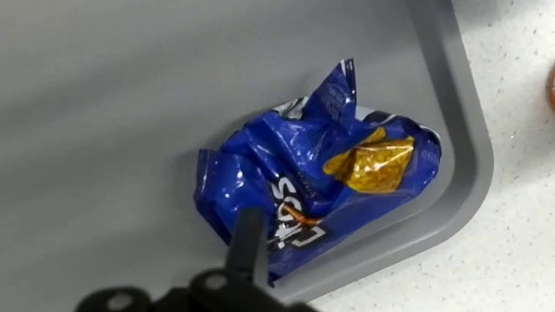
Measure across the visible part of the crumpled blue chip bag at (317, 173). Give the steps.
Actual size ≈ 9.0 cm
Edge pixels: (275, 106), (355, 232)
Size in the image = sqrt((355 - 275)^2 + (232 - 106)^2) = 149 px
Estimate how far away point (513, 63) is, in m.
0.34
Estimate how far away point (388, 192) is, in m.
0.30
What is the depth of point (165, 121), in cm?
31.8
